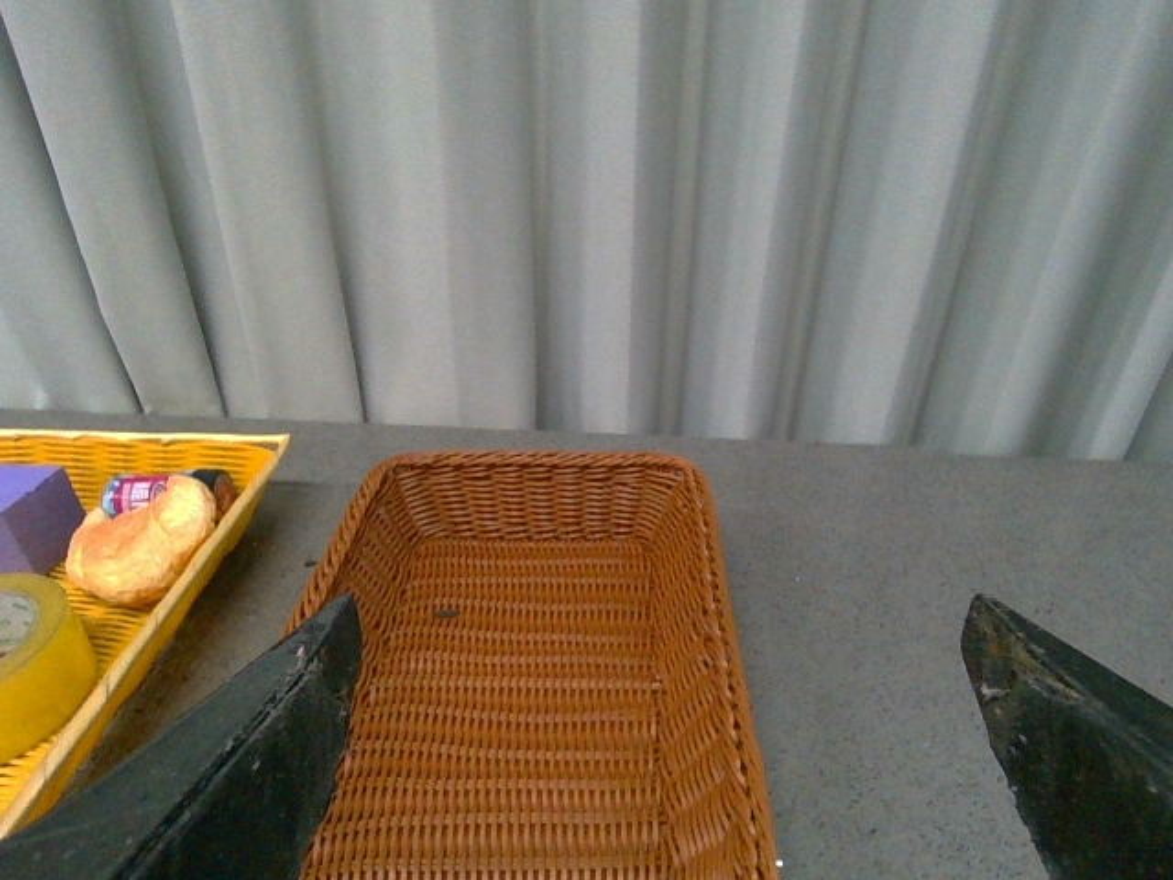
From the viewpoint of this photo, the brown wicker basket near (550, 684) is 421mm away.
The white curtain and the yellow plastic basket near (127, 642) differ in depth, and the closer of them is the yellow plastic basket.
